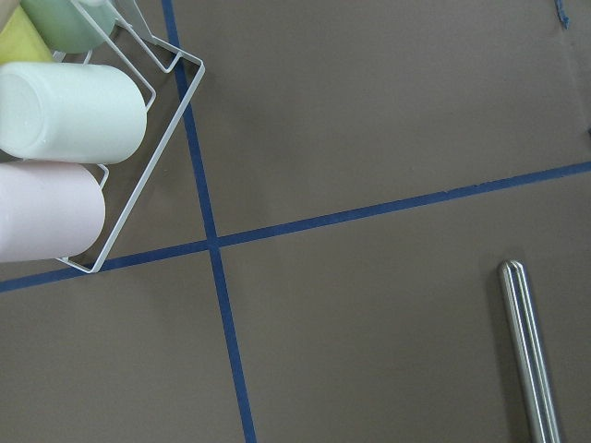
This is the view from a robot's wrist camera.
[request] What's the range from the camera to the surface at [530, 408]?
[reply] Maybe 40.1 centimetres.
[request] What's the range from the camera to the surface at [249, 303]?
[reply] Maybe 40.7 centimetres.
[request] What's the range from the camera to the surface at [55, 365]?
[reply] Maybe 39.3 centimetres.
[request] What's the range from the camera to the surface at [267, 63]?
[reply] Maybe 42.9 centimetres.
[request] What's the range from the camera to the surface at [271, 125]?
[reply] Maybe 42.3 centimetres.
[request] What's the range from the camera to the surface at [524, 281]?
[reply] Maybe 40.6 centimetres.
